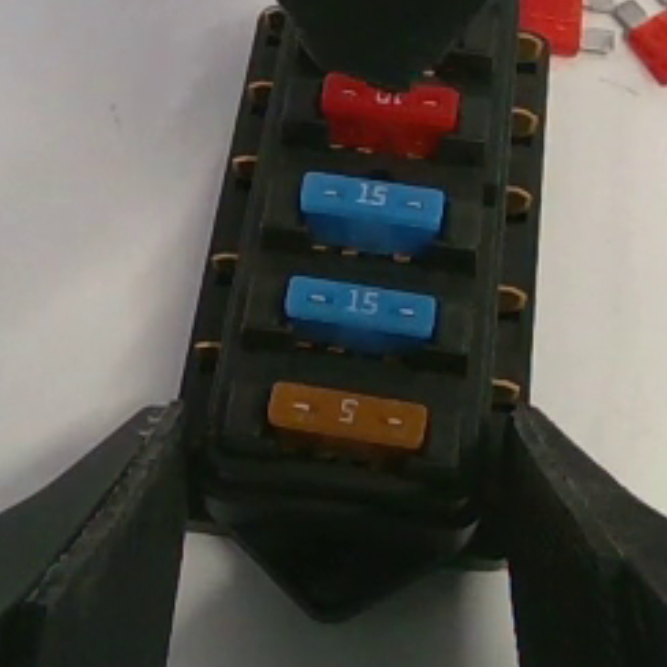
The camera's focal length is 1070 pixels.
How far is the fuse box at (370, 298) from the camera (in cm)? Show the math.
True size ~ 4.6 cm
Edges: (202, 285), (532, 311)
Size in pixels = sqrt((532 - 202)**2 + (311 - 285)**2) = 331 px
Depth = focal length * true size / size in pixels = 1070 * 4.6 / 331 = 14.9 cm
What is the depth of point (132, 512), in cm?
10.3
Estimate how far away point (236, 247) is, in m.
0.155
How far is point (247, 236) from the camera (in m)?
0.146
